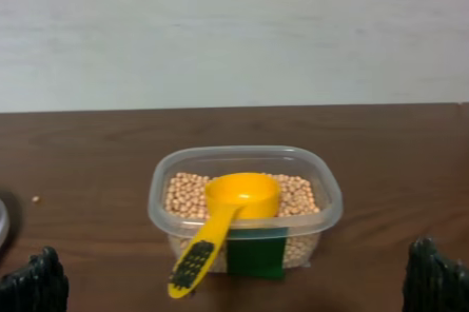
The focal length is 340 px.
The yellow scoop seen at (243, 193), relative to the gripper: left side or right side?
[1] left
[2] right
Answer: [2] right
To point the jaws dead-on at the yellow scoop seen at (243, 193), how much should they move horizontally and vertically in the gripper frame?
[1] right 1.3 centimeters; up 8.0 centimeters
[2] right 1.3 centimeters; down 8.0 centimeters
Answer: [2] right 1.3 centimeters; down 8.0 centimeters
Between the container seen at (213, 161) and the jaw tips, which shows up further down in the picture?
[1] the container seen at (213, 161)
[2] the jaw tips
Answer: [2] the jaw tips
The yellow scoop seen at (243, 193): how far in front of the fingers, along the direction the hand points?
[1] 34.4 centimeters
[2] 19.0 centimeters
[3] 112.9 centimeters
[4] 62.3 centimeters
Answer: [2] 19.0 centimeters
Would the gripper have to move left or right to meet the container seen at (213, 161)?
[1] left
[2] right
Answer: [1] left
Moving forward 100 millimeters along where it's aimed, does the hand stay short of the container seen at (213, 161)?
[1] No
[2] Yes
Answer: [2] Yes
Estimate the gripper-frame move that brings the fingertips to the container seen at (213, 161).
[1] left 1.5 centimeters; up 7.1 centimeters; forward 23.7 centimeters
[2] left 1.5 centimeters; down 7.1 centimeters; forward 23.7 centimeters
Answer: [2] left 1.5 centimeters; down 7.1 centimeters; forward 23.7 centimeters
